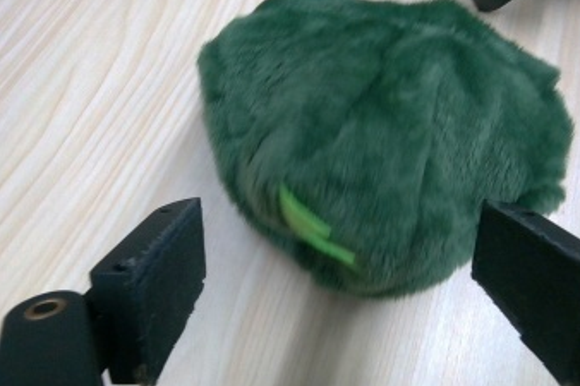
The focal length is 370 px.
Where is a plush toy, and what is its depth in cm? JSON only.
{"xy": [390, 138], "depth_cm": 11.0}
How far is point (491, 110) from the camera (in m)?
0.12
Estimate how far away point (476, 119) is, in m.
0.12
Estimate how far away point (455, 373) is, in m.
0.16
